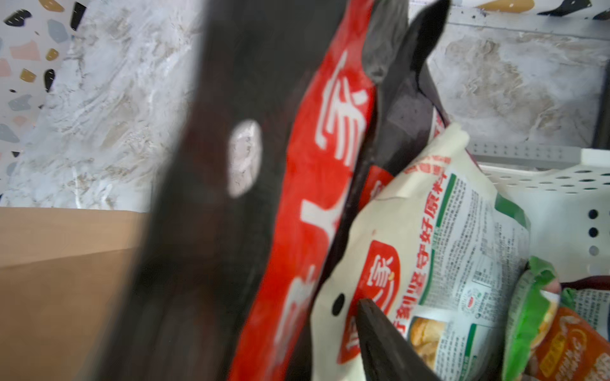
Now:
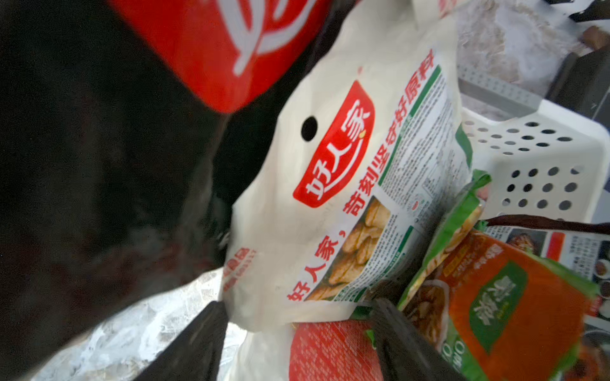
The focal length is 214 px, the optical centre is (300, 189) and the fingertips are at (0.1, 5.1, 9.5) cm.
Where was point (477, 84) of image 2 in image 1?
[495, 155]
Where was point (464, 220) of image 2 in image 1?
[539, 321]
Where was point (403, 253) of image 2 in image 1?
[473, 356]
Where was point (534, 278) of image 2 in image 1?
out of view
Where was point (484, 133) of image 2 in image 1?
[529, 182]
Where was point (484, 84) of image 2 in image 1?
[502, 153]
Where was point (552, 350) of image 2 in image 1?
out of view
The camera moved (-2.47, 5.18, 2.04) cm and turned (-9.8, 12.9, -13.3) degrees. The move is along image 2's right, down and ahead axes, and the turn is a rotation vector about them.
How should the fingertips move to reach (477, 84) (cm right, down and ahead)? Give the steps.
Same point in image 1: (495, 155)
Lens distortion: small
Corrected for the turn = (495, 155) rotated by (9.8, -12.9, 13.3) degrees = (430, 160)
Disparity in y = 160 - 84 = 76 px
Pixels from centre = 160 - 189 = -29 px
Depth = (focal length * move down - pixels from centre * move ahead) / disparity = (214 * 5.18 - (-29) * 2.04) / 76 = (1108.52 - (-59.16)) / 76 = 1167.68 / 76 = 15.4 cm
Right of the camera ≈ 12.8 cm
Down from the camera ≈ -7.1 cm
Offset = (right, down, depth) - fingertips = (12.8, -7.1, 15.4) - (0.1, 5.1, 9.5) = (12.7, -12.2, 5.9) cm
If I closed now, would that point be between the fingertips? no
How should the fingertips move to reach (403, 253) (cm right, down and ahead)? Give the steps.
Same point in image 1: (473, 356)
Lens distortion: small
Corrected for the turn = (473, 356) rotated by (9.8, -12.9, 13.3) degrees = (363, 311)
Disparity in y = 311 - 253 = 58 px
Pixels from centre = 311 - 189 = 122 px
Depth = (focal length * move down - pixels from centre * move ahead) / disparity = (214 * 5.18 - 122 * 2.04) / 58 = (1108.52 - 248.88) / 58 = 859.64 / 58 = 14.8 cm
Right of the camera ≈ 7.1 cm
Down from the camera ≈ 4.2 cm
Offset = (right, down, depth) - fingertips = (7.1, 4.2, 14.8) - (0.1, 5.1, 9.5) = (7.0, -0.9, 5.3) cm
If I closed now, would that point be between the fingertips? no
